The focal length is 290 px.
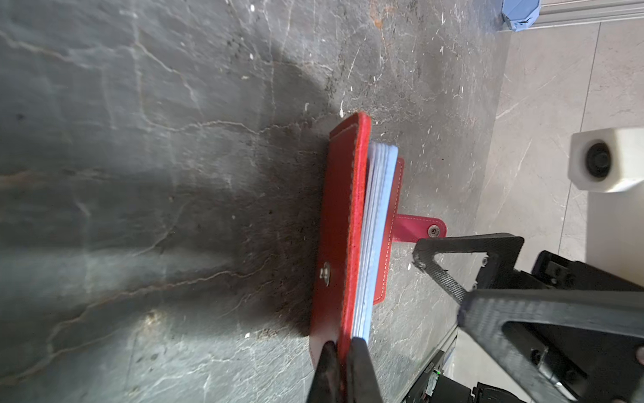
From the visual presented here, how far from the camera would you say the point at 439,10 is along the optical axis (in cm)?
24.4

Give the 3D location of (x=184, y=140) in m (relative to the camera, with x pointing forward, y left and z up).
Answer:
(0.092, 0.041, 0.017)

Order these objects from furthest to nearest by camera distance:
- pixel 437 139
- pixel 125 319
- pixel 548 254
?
1. pixel 437 139
2. pixel 548 254
3. pixel 125 319

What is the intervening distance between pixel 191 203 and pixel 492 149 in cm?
79.8

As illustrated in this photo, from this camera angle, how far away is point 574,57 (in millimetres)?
634

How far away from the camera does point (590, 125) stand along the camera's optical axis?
60.6 centimetres

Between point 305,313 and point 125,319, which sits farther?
point 305,313

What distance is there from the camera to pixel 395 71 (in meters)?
0.197

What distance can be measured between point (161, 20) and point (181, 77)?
0.014 meters

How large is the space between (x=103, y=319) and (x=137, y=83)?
59 millimetres

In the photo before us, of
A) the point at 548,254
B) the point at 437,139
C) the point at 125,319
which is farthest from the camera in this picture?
the point at 437,139

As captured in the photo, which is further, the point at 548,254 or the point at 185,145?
the point at 548,254

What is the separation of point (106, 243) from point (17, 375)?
0.100ft

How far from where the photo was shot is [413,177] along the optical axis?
0.857 feet

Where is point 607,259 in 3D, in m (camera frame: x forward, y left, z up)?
(0.138, -0.148, -0.028)

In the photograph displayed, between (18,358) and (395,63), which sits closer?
(18,358)

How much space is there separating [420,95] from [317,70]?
14.3cm

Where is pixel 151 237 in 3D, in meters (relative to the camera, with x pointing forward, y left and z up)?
(0.089, 0.049, -0.010)

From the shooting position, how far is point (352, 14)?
0.147 meters

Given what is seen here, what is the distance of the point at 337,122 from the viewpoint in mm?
153

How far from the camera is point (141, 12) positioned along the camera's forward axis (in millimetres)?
77

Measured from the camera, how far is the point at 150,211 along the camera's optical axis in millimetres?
88

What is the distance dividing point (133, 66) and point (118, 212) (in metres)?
0.036
